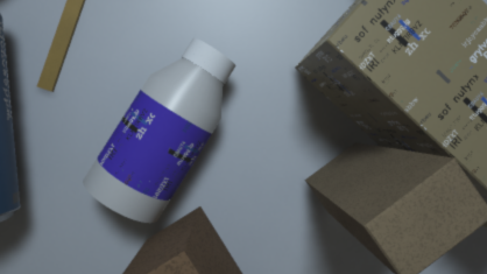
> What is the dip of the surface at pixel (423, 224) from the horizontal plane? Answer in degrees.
Around 0°.
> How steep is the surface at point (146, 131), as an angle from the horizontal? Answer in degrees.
Around 13°.
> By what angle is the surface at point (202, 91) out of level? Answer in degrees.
Around 37°.
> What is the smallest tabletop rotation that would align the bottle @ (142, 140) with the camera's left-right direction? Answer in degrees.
Around 58°.
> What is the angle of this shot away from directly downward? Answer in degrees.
Around 3°.
